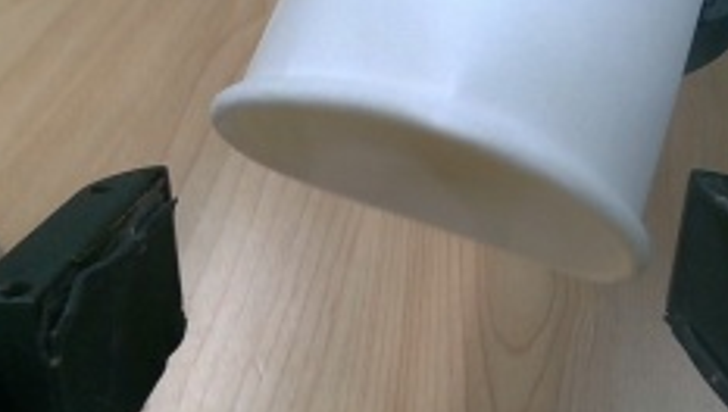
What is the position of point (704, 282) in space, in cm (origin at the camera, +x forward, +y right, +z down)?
(9.4, 4.8, 1.1)

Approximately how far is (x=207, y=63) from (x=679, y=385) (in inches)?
8.45

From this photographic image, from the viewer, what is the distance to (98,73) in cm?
28.1

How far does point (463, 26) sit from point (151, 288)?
5.4 centimetres

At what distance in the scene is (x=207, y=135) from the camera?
261 mm

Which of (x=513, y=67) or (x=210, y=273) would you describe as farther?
(x=210, y=273)

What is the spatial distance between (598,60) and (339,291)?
0.154m

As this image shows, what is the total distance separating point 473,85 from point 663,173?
0.211 metres

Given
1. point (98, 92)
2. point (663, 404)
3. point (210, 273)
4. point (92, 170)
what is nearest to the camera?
point (663, 404)

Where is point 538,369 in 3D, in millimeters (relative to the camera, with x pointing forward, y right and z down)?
(203, 53, 50)

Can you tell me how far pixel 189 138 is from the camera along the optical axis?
25.9cm

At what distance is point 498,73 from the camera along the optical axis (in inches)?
2.82

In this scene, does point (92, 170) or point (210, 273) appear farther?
point (92, 170)

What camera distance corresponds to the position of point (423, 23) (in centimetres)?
7.3

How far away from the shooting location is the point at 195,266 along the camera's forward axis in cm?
22.3

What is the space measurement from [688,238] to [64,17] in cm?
28.7

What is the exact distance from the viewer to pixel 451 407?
0.195m

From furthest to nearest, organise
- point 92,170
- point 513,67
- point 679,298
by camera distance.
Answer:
point 92,170 → point 679,298 → point 513,67

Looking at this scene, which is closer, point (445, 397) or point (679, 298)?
point (679, 298)

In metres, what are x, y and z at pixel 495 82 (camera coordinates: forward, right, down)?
(0.071, 0.014, -0.013)

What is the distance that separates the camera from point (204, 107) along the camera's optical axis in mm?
270

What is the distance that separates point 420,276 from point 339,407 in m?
0.052

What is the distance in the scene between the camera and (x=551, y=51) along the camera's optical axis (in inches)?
2.87
